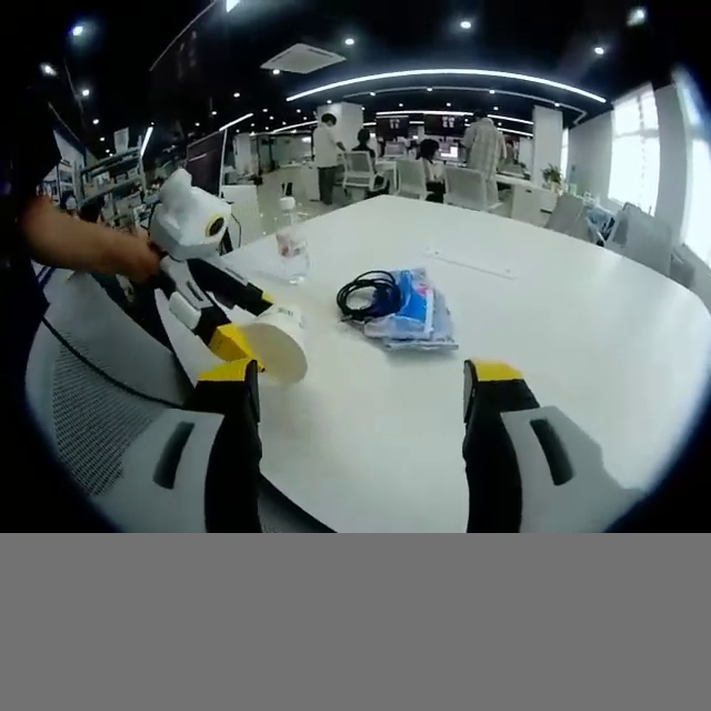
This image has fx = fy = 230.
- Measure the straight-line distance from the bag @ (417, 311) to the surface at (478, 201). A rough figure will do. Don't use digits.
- one thousand nine hundred thirty-four millimetres
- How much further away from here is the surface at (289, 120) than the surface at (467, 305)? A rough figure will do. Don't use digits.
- four thousand nine hundred one millimetres
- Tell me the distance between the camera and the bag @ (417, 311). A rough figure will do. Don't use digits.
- three hundred thirty-six millimetres
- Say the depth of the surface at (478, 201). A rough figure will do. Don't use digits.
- one thousand eight hundred eighty-two millimetres
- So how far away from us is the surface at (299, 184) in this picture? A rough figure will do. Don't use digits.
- four thousand seven hundred ninety-three millimetres
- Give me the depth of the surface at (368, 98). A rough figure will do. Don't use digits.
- five thousand one hundred ninety-eight millimetres
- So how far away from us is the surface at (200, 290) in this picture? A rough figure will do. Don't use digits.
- one hundred seventy-two millimetres
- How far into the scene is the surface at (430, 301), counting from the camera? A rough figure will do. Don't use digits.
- three hundred sixty-seven millimetres
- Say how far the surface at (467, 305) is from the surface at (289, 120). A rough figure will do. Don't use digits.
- six thousand six hundred twenty millimetres
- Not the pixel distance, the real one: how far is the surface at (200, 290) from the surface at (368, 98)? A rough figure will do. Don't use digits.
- six thousand seven hundred fourteen millimetres
